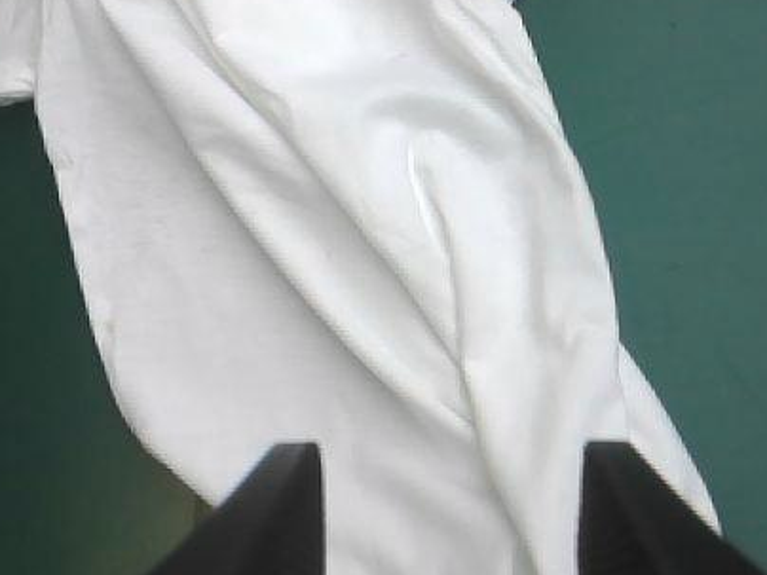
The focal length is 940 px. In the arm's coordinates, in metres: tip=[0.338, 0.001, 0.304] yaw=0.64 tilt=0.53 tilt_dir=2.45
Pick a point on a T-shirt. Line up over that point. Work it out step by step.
T-shirt: pixel (359, 194)
Where the gripper would land: (536, 441)
Offset right in the image ≈ -0.060 m
Offset up in the image ≈ 0.088 m
Image right, in the arm's axes = (cos(yaw), sin(yaw)) = (cos(0.64), sin(0.64)) = (0.802, 0.597)
Image up, in the arm's axes = (-sin(yaw), cos(yaw)) = (-0.597, 0.802)
Move = offset right · image right + offset up · image up = -0.060 · (0.802, 0.597) + 0.088 · (-0.597, 0.802) = (-0.101, 0.035) m
Target = tip + move = (0.338, 0.001) + (-0.101, 0.035) = (0.237, 0.036) m
Distance to move = √((-0.101)² + 0.035²) = 0.107 m
Lined up already (within 0.02 m)? 0.107 ≥ 0.02, so no
